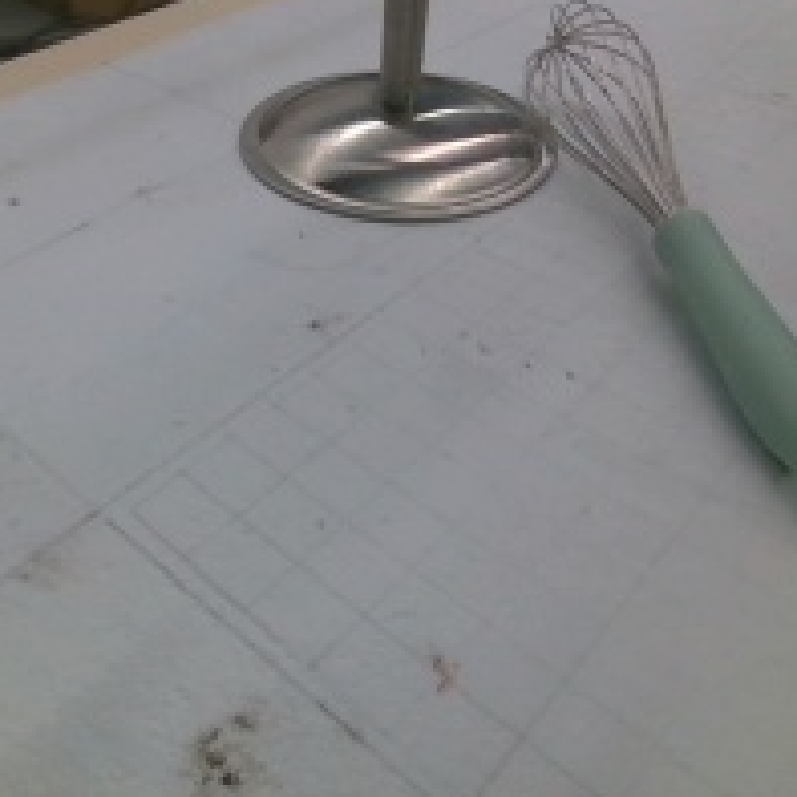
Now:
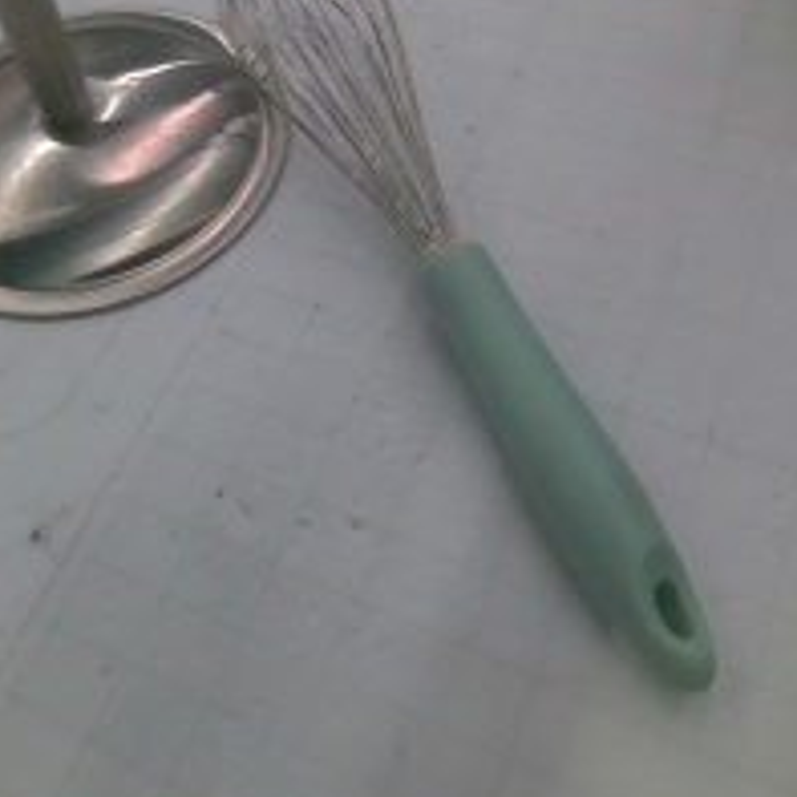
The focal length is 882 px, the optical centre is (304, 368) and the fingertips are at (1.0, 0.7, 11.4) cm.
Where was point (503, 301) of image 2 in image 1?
[722, 250]
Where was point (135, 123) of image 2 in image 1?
[443, 132]
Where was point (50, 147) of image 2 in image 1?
[375, 126]
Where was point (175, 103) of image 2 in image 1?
[474, 128]
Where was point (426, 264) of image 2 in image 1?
[660, 226]
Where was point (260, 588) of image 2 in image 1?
[486, 392]
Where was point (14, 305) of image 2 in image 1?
[324, 203]
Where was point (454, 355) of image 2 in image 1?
[670, 296]
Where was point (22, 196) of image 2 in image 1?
[345, 148]
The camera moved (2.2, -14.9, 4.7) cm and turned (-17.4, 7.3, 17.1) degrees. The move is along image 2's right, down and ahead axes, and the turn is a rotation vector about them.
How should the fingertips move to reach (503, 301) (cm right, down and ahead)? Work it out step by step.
Match in image 1: (722, 250)
Lens distortion: small
With the camera's turn undone = (722, 250) rotated by (17.4, -7.3, -17.1) degrees = (534, -140)
Shift in y = -140 − 301 = -441 px
Pixels from centre = -140 − 368 = -508 px
Depth = (focal length × move down − pixels from centre × move ahead) / shift = (882 × (-14.9) − (-508) × 4.7) / (-441) = (-13141.8 − (-2387.6)) / (-441) = -10754.2 / (-441) = 24.4 cm
Right of the camera = (x − centre x) × depth / focal length = (503 − 304) × 24.4 / 882 = 5.5 cm
Down from the camera = (y − centre y) × depth / focal length = (301 − 368) × 24.4 / 882 = -1.9 cm
From the fingertips = (right, down, depth) − fingertips = (5.5, -1.9, 24.4) − (1.0, 0.7, 11.4) = (4.5, -2.6, 13.0) cm
Would the fingertips close on that exact spot? no
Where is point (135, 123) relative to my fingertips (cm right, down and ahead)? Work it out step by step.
Match in image 1: (443, 132)
Lens distortion: small
With the camera's turn undone = (443, 132) rotated by (17.4, -7.3, -17.1) degrees = (213, -204)
Shift in y = -204 − 123 = -327 px
Pixels from centre = -204 − 368 = -572 px
Depth = (focal length × move down − pixels from centre × move ahead) / shift = (882 × (-14.9) − (-572) × 4.7) / (-327) = (-13141.8 − (-2688.4)) / (-327) = -10453.4 / (-327) = 32.0 cm
Right of the camera = (x − centre x) × depth / focal length = (135 − 304) × 32.0 / 882 = -6.1 cm
Down from the camera = (y − centre y) × depth / focal length = (123 − 368) × 32.0 / 882 = -8.9 cm
From the fingertips = (right, down, depth) − fingertips = (-6.1, -8.9, 32.0) − (1.0, 0.7, 11.4) = (-7.1, -9.6, 20.6) cm
Would the fingertips close on that exact spot? no
